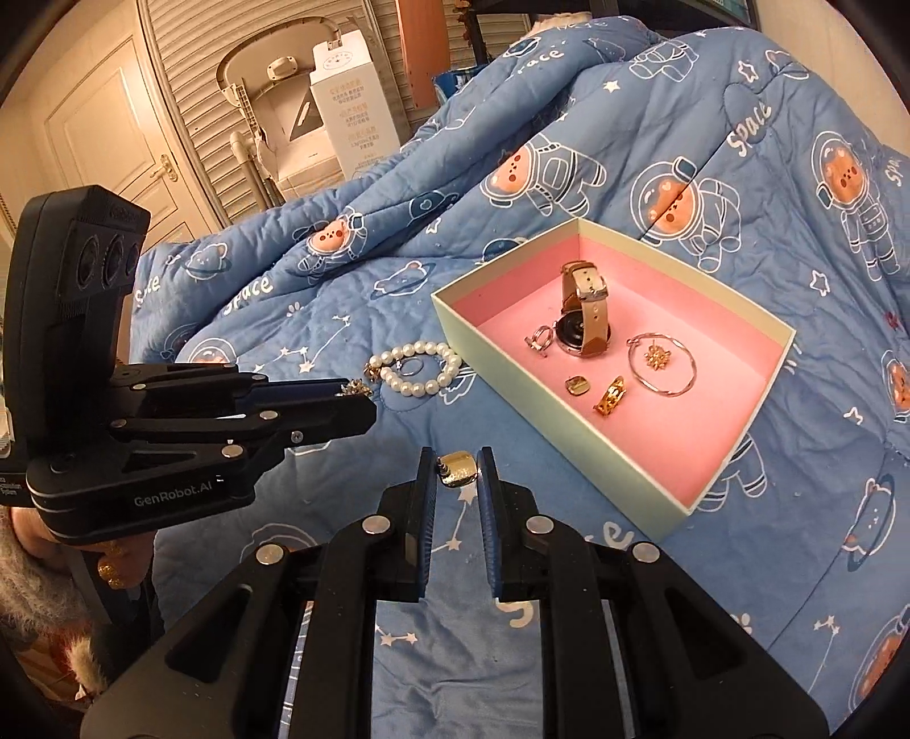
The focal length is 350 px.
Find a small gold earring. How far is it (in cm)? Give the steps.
Pixel: (458, 468)
Edge pixels: (453, 452), (461, 486)
Size in pixels = sqrt((461 - 453)^2 + (486 - 452)^2) = 35 px
Physical size ≈ 1.2 cm
Distance from the camera = focal length * physical size / size in pixels = 350 * 1.2 / 35 = 12.0 cm
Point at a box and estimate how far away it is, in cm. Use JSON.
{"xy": [664, 450], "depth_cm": 17.0}
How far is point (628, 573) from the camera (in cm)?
6.1
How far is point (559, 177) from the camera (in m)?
0.26
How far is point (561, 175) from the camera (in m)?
0.26
